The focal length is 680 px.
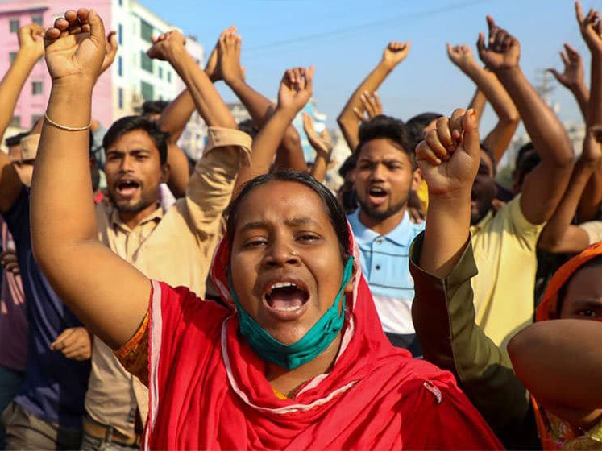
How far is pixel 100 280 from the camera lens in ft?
5.49

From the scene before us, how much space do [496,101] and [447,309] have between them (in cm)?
316

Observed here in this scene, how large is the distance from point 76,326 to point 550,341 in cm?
245

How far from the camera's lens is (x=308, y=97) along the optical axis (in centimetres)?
343

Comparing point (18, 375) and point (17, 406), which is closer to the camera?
point (17, 406)

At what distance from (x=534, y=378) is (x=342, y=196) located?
4.24 meters

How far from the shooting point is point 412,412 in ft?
5.33

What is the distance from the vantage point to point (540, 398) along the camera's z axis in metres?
1.19

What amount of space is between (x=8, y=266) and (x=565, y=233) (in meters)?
2.83

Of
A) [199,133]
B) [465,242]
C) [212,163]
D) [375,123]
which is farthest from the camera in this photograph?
[199,133]

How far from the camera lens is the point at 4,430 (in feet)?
12.6

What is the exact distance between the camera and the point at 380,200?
3.48m

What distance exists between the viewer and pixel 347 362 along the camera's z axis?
5.67ft

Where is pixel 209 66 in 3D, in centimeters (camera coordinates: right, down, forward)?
(-58, -101, 434)

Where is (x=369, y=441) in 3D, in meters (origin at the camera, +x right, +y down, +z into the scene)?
(0.16, 0.50, 1.58)

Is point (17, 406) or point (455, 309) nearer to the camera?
point (455, 309)

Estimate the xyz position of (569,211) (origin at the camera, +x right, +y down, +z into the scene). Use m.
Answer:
(1.34, -0.07, 3.49)

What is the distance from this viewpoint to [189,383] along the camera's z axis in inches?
68.0

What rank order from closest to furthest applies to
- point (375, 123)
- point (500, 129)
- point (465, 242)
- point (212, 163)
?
point (465, 242) < point (212, 163) < point (375, 123) < point (500, 129)

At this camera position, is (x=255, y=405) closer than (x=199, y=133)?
Yes

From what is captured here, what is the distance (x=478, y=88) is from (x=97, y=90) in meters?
39.2

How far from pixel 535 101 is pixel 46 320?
8.44ft

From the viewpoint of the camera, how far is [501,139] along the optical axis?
182 inches
